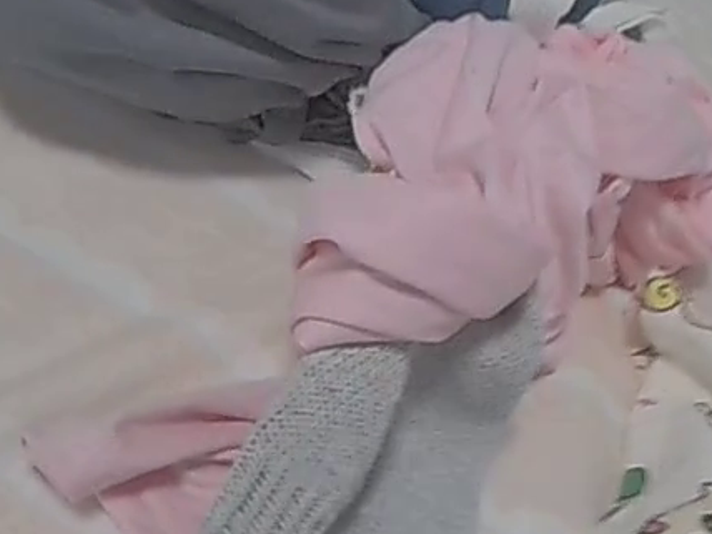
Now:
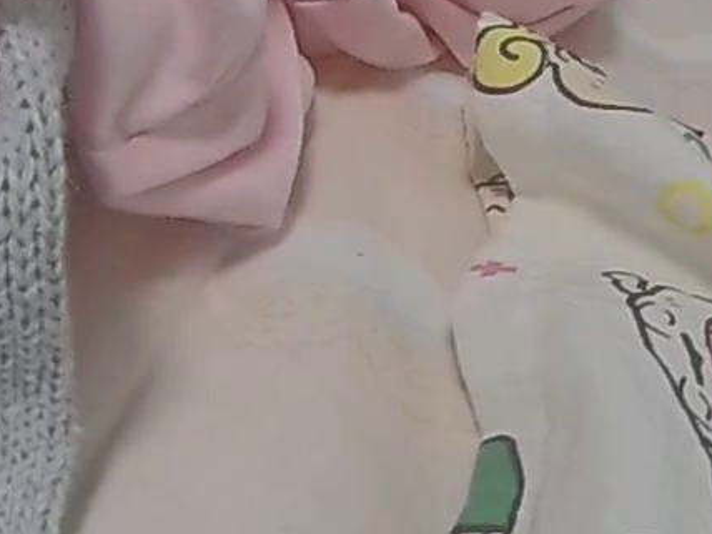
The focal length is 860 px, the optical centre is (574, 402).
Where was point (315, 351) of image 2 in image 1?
[568, 424]
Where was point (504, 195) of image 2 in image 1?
[650, 357]
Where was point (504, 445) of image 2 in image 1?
[640, 470]
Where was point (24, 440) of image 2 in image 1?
[483, 438]
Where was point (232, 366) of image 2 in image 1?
[535, 424]
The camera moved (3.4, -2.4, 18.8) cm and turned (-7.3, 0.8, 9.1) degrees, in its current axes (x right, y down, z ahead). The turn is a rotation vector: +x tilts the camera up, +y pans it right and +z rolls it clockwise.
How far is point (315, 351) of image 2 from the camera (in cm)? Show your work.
In image 1: (568, 424)
Lens distortion: small
Without the rotation = (568, 424) rotated by (7.3, -0.8, -9.1) degrees = (551, 316)
Shift in x = 551 − 315 = 236 px
Pixels from centre = 551 − 574 = -23 px
Depth = (focal length × move right − pixels from centre × move ahead) ÷ shift = (860 × 3.4 − (-23) × 18.8) ÷ 236 = (2924 − (-432.4)) ÷ 236 = 3356.4 ÷ 236 = 14.2 cm
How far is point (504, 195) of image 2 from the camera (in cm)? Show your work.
In image 1: (650, 357)
Lens distortion: small
Without the rotation = (650, 357) rotated by (7.3, -0.8, -9.1) degrees = (622, 236)
Shift in x = 622 − 504 = 118 px
Pixels from centre = 622 − 574 = 48 px
Depth = (focal length × move right − pixels from centre × move ahead) ÷ shift = (860 × 3.4 − 48 × 18.8) ÷ 118 = (2924 − 902.4) ÷ 118 = 2021.6 ÷ 118 = 17.1 cm
